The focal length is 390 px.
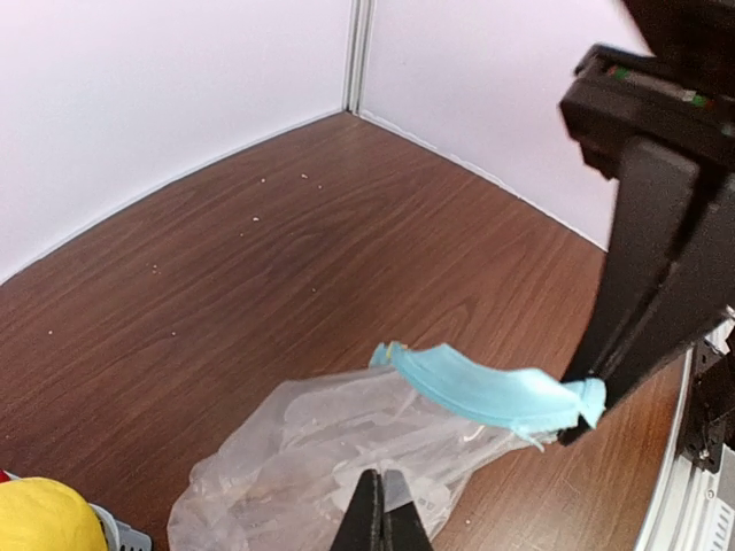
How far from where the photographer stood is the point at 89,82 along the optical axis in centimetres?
33.4

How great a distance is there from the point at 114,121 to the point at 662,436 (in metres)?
0.751

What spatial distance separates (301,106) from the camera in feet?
2.108

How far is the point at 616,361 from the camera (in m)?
0.084

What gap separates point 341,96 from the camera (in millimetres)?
707

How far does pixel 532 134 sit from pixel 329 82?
1.259 feet

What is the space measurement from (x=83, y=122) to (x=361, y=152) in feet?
1.367

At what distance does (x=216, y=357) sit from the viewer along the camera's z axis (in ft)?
1.074

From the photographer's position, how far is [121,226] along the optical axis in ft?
1.391

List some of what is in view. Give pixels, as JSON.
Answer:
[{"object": "bag", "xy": [310, 459]}]

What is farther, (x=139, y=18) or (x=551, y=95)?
(x=551, y=95)

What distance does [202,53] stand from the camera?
1.434 feet

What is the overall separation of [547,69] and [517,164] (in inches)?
6.49

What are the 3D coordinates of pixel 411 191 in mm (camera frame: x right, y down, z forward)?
(48, -136, 535)

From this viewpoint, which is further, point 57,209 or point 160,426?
point 57,209

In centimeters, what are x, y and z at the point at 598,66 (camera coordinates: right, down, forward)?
(6.8, -6.8, 9.2)

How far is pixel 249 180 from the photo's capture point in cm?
51.0

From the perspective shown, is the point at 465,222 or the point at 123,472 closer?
the point at 123,472
